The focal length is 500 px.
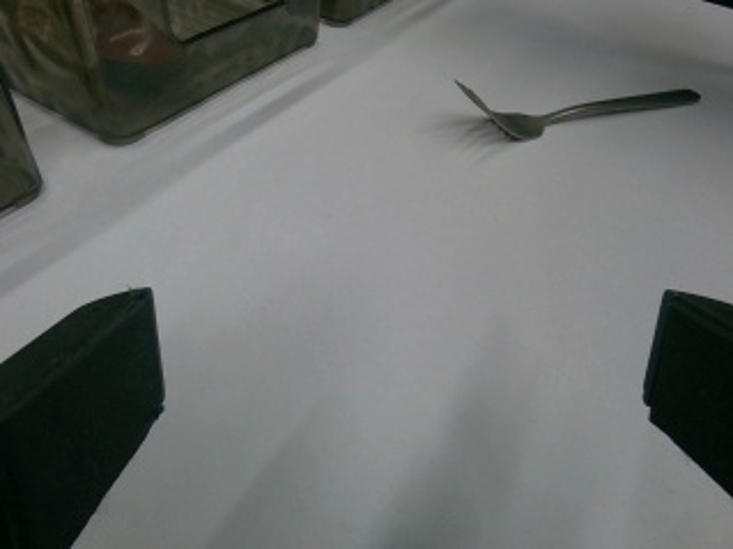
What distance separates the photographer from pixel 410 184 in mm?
217

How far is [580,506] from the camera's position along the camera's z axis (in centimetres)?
13.4

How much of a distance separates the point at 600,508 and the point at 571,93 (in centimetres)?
24.5

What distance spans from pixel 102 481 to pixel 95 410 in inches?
0.43

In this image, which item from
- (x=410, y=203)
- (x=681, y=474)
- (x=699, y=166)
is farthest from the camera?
(x=699, y=166)

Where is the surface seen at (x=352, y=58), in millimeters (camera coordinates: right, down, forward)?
(-8, -125, 289)

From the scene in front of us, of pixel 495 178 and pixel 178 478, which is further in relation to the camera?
pixel 495 178

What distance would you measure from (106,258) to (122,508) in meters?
0.09

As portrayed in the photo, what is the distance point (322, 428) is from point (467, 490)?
42mm

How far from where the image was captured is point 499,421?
148 millimetres

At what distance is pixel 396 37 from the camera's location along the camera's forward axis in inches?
12.41

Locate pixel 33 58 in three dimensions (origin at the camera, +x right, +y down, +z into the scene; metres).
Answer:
(-0.132, -0.086, 0.194)

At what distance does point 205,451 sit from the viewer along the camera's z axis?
13.1cm

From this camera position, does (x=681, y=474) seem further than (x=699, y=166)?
No

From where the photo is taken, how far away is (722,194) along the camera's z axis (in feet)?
0.81

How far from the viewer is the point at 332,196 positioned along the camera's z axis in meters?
0.21

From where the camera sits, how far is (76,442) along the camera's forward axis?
63 mm

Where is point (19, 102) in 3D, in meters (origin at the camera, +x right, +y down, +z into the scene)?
(-0.154, -0.076, 0.217)

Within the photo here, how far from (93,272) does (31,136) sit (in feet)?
0.28

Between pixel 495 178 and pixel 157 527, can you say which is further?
pixel 495 178

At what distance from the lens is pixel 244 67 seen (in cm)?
24.7

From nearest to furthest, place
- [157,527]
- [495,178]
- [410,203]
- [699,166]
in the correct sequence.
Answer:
[157,527]
[410,203]
[495,178]
[699,166]

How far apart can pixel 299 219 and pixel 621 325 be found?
0.12m
